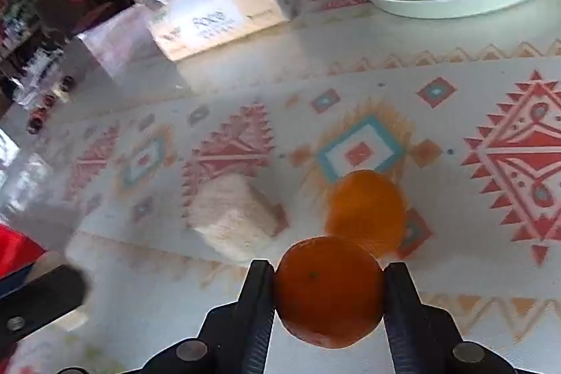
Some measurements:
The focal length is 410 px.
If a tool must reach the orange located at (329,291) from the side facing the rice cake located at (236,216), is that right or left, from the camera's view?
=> left
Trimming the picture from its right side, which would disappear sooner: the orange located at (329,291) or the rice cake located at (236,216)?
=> the orange
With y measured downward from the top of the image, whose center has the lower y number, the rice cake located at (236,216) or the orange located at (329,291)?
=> the rice cake
